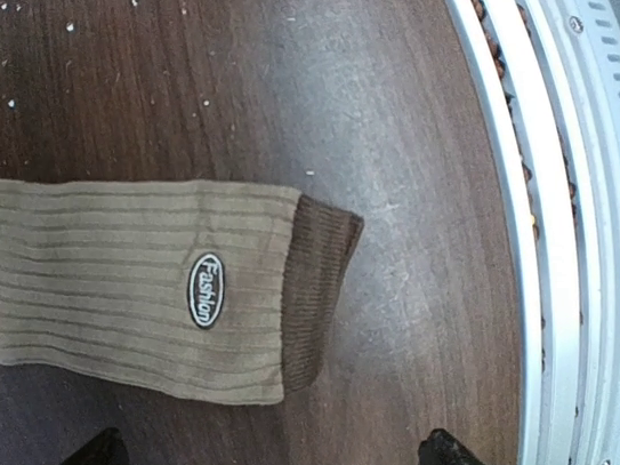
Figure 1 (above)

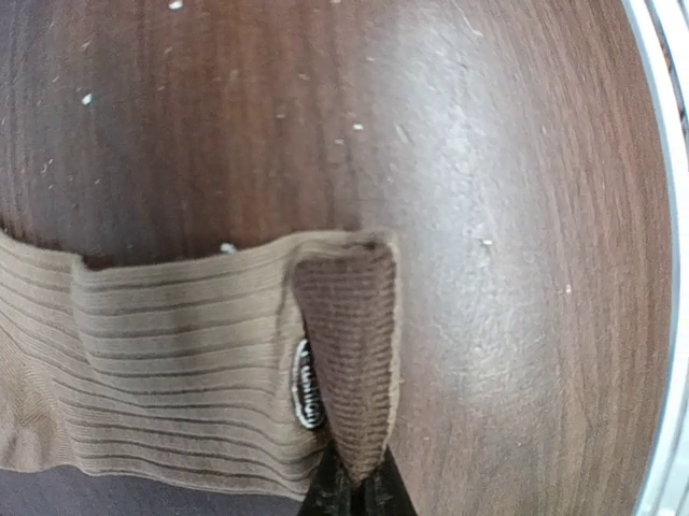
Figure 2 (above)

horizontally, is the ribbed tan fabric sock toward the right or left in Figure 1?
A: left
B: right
A
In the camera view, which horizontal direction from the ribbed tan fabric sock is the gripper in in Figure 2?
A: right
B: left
A
